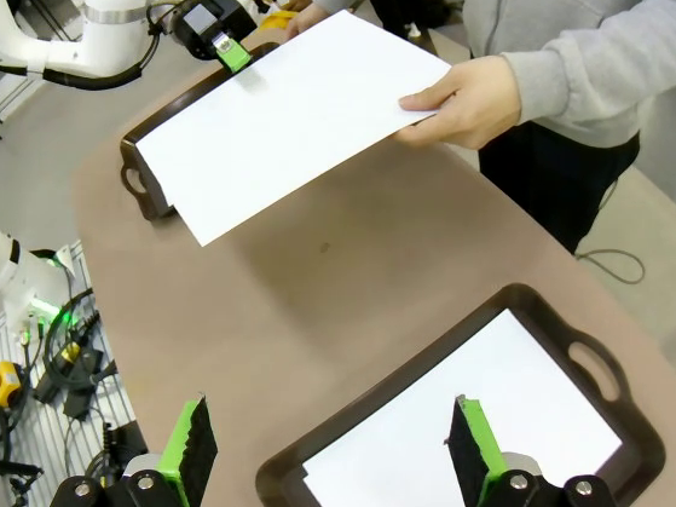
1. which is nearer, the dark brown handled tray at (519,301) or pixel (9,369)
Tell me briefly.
The dark brown handled tray at (519,301) is the nearer one.
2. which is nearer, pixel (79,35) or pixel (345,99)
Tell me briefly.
Pixel (345,99) is the nearer one.
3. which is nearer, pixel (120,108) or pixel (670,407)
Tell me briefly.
Pixel (670,407) is the nearer one.
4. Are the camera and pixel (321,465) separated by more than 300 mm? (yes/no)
Yes.
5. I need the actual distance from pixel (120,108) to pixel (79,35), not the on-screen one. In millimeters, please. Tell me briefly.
About 1635 mm.
